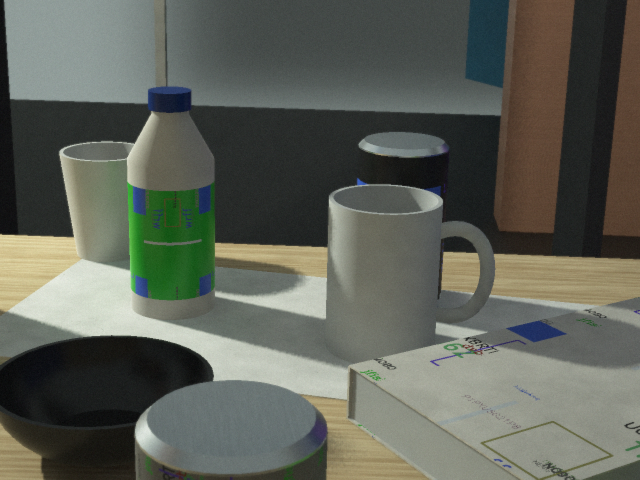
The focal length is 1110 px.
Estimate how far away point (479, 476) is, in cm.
55.0
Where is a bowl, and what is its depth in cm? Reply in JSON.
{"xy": [91, 394], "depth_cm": 65.0}
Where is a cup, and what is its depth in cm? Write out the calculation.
Position in the image: (98, 198)
Edges: (96, 142), (96, 261)
Size in the image = 261 - 142 = 119 px
Actual size ~ 10.3 cm
Distance = focal length * actual size / size in the image = 1110 * 10.3 / 119 = 96.1 cm
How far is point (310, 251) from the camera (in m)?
0.949
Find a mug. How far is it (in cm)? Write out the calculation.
Position in the image: (391, 271)
Edges: (327, 272), (494, 277)
Size in the image = sqrt((494 - 327)**2 + (277 - 272)**2) = 167 px
Actual size ~ 10.9 cm
Distance = focal length * actual size / size in the image = 1110 * 10.9 / 167 = 72.4 cm
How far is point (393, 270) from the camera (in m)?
0.701
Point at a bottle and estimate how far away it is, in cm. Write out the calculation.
Position in the image: (171, 212)
Edges: (168, 86), (174, 319)
Size in the image = sqrt((174 - 168)**2 + (319 - 86)**2) = 233 px
Actual size ~ 16.4 cm
Distance = focal length * actual size / size in the image = 1110 * 16.4 / 233 = 78.1 cm
